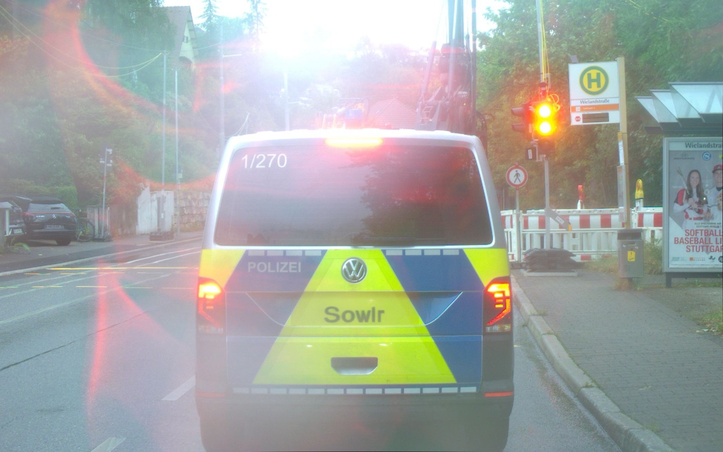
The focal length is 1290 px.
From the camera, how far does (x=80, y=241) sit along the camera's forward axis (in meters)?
37.6

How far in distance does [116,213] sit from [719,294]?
85.2 feet

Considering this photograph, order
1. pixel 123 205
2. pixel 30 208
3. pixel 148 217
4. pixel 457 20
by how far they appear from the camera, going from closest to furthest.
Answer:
pixel 30 208
pixel 123 205
pixel 148 217
pixel 457 20

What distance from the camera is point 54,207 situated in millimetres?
36755

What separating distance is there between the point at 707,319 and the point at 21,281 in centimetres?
1338

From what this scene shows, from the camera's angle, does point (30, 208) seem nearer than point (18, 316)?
No

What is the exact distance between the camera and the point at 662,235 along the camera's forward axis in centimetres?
2329

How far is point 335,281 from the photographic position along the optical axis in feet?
23.0

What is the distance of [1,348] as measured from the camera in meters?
13.0

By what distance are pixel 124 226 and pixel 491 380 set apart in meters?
36.9

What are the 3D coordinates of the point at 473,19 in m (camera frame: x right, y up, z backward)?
(5.14, 9.03, -58.00)

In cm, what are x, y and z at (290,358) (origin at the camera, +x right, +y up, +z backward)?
(-37, -74, -702)

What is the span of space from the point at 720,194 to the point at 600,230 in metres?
5.09

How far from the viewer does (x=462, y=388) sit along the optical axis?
7010 millimetres

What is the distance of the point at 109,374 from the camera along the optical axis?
1146 cm

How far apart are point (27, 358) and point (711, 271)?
420 inches

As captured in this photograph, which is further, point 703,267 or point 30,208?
point 30,208

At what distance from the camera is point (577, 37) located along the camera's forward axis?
3350cm

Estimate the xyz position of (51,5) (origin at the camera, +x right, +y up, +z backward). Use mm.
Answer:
(-10727, 7485, -45042)

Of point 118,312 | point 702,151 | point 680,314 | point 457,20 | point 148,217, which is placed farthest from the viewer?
point 457,20

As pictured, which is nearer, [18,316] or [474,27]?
[18,316]

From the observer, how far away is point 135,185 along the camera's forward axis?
43.4 meters

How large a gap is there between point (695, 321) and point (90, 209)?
96.1 feet
